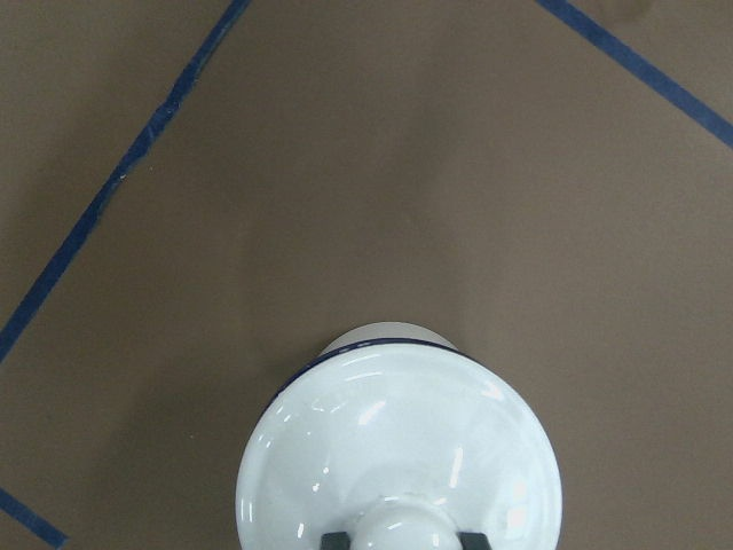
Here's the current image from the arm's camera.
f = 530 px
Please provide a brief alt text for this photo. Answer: Shiny white round object on a brown surface
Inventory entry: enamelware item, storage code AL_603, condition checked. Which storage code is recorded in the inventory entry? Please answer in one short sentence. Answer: The recorded storage code is AL_603.
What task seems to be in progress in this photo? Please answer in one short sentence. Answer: The robot or hand-held gripper appears to be handling a glossy, white, round object.
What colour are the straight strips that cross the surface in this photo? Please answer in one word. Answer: Blue
How far away does the spot at (x=444, y=53) sit from the point where this was shot, in cm? Answer in a sentence. Answer: I'd say 28 centimetres.
